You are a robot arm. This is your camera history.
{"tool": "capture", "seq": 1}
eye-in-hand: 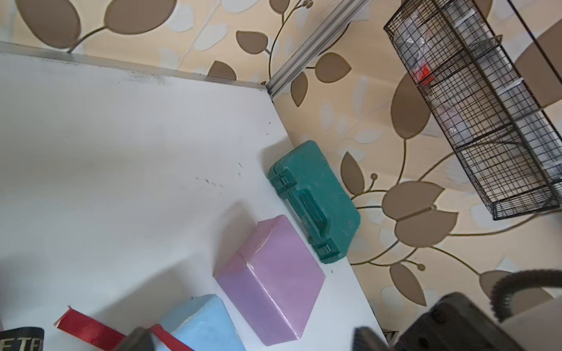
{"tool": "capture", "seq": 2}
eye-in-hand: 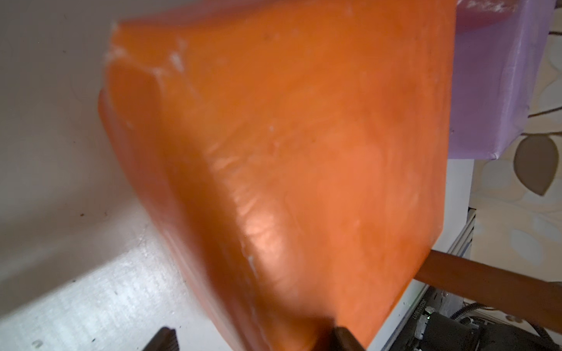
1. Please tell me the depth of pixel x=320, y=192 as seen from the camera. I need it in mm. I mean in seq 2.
Approximately 75 mm.
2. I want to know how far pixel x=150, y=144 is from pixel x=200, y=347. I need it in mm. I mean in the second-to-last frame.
They're about 293 mm apart.
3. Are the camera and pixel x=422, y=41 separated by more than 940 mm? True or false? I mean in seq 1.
False.
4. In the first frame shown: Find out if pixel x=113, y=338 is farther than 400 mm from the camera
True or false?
False.
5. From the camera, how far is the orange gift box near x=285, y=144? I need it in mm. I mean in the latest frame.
About 62 mm from the camera.
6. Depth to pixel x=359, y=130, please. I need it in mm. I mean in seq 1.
Around 700 mm.
